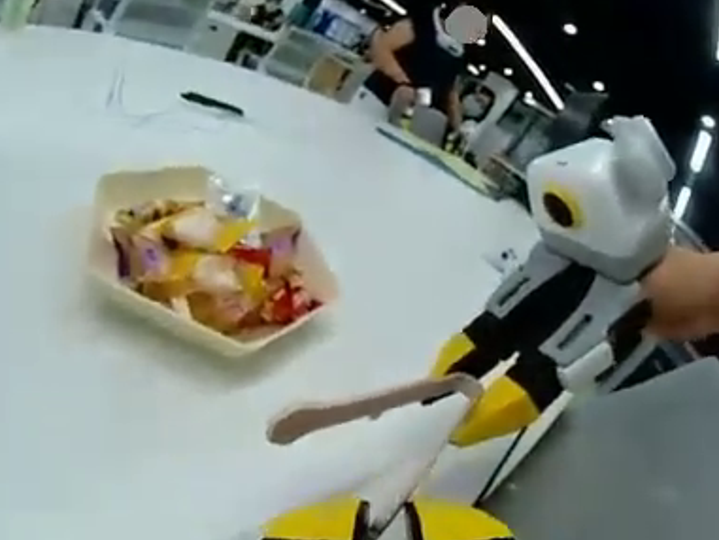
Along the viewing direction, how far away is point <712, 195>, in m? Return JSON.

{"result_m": 3.443}

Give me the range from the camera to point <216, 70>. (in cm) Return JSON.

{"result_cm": 88.1}

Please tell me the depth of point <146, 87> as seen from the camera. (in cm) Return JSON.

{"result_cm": 55.8}

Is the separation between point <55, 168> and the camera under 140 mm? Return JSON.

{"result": false}

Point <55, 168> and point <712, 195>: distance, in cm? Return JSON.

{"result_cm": 564.1}

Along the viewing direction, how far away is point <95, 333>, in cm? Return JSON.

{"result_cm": 20.2}

